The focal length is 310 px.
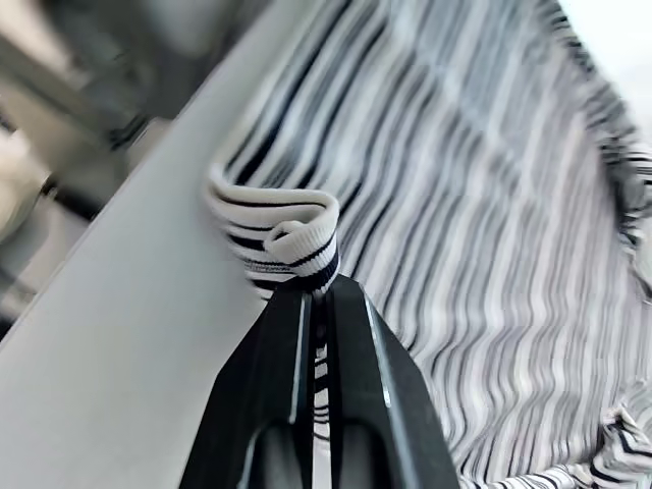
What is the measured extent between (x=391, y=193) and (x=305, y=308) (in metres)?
0.11

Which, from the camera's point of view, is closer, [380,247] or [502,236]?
[380,247]

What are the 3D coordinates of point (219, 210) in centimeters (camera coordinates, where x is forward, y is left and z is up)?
(10.4, 3.5, 1.8)

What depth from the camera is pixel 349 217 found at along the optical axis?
144mm

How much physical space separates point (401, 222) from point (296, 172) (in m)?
0.07

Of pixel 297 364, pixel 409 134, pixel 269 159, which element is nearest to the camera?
pixel 297 364

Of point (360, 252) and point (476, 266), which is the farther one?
point (476, 266)

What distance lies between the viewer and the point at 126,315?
0.11 meters

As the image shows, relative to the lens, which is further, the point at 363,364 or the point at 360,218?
the point at 360,218

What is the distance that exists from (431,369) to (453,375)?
0.075 feet

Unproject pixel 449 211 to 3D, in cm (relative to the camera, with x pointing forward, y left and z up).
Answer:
(19.0, -7.7, 3.2)

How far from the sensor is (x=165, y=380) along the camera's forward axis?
0.12 metres

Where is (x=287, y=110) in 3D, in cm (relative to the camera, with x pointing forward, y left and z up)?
(12.3, 1.4, 6.0)

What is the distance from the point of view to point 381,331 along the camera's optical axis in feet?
0.23

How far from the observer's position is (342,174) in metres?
0.14

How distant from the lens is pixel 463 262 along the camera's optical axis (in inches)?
7.72

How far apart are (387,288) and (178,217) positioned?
0.10 m

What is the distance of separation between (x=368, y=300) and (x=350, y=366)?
20 millimetres

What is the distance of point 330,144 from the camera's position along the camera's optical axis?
0.454 ft

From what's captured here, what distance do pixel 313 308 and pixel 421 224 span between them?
117 millimetres

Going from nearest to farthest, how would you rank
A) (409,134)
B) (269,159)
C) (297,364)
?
(297,364)
(269,159)
(409,134)

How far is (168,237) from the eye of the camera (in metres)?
0.11

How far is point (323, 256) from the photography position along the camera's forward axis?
7.9cm
